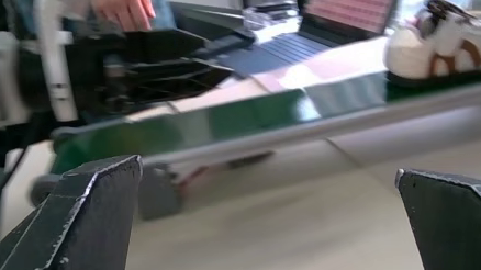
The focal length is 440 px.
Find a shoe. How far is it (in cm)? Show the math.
Position in the image: (447, 46)
Endpoints: (457, 7), (462, 82)
Apparent span = sqrt((462 - 457)^2 + (82 - 7)^2) = 75 px
True span ≈ 7.5 cm
Depth = focal length * true span / apparent span = 440 * 7.5 / 75 = 44.0 cm
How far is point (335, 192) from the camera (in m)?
0.427
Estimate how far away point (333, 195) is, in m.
0.424
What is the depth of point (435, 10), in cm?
43.8
